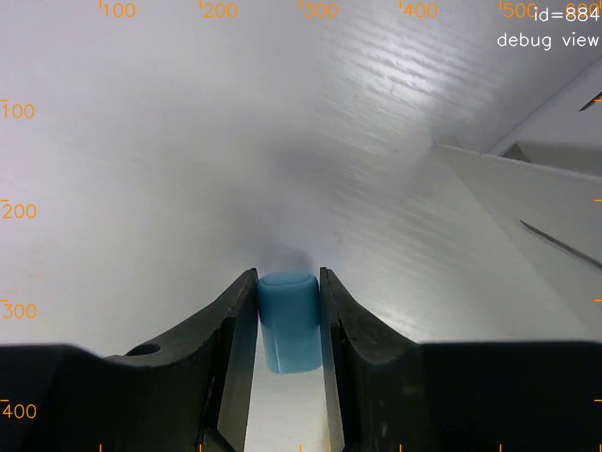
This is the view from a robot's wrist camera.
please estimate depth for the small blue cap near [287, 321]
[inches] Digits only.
5.4
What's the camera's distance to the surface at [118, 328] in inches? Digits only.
7.6
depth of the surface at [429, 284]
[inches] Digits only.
6.7
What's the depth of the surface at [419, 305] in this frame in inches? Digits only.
6.8
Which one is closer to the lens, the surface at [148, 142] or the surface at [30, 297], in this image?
surface at [148, 142]
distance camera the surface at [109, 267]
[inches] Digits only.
7.2
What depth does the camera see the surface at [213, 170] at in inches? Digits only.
6.5
